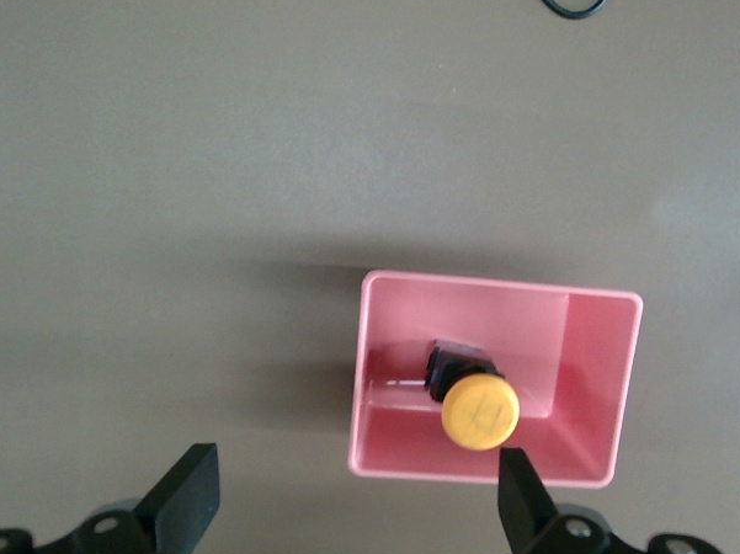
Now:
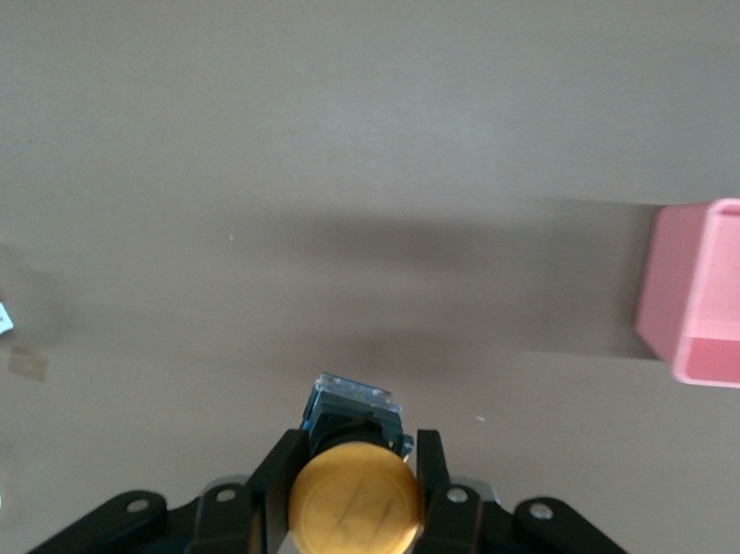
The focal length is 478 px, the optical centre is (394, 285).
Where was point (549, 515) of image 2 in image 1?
on the gripper
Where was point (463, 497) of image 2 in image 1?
on the gripper
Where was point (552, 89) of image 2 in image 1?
[247, 147]
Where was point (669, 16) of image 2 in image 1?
[365, 75]
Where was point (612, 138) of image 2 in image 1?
[317, 200]
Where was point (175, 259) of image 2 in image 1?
out of view
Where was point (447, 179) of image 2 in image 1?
[138, 242]
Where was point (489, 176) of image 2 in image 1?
[185, 240]
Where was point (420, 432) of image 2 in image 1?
on the gripper
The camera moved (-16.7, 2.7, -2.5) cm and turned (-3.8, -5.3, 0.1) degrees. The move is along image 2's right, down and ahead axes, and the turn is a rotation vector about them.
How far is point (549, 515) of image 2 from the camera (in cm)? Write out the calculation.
Same point in image 1: it moves with the camera, so can't triangulate
Depth ≈ 10.5 cm
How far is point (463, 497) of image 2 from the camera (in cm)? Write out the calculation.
Same point in image 1: it moves with the camera, so can't triangulate
Depth ≈ 11.5 cm
